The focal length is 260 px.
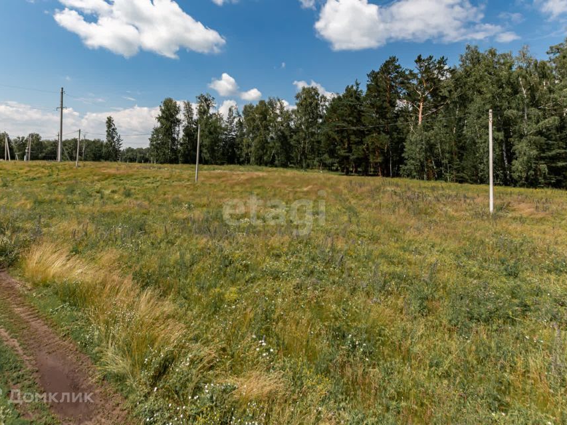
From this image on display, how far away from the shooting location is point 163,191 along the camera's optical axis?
20.3 m

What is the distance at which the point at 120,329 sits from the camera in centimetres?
362

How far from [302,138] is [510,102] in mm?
39681

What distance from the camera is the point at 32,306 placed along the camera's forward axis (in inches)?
167

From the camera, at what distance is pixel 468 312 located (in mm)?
5310

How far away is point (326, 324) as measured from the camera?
4.65 meters

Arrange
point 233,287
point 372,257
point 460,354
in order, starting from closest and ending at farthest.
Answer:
point 460,354, point 233,287, point 372,257

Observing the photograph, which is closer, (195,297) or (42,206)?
(195,297)

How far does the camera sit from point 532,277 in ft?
24.2

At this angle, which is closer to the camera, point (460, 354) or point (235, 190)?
point (460, 354)

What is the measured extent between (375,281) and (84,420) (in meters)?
5.76

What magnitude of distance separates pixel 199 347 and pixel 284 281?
3.01 m

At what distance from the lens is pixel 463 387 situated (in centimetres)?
347

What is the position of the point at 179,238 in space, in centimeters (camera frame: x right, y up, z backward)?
(-368, -91, -894)

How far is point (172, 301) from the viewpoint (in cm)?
499

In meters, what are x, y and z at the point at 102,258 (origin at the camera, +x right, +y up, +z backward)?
(-4.56, -1.16, -6.27)

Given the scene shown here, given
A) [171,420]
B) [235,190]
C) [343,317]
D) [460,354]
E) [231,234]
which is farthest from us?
[235,190]

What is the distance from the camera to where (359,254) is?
866 centimetres

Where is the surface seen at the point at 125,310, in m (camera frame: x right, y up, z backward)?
(-2.58, -1.60, -4.09)

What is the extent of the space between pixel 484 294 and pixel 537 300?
3.44ft

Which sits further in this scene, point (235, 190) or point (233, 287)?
point (235, 190)

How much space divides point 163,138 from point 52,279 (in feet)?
244

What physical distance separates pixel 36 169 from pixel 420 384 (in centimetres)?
4161
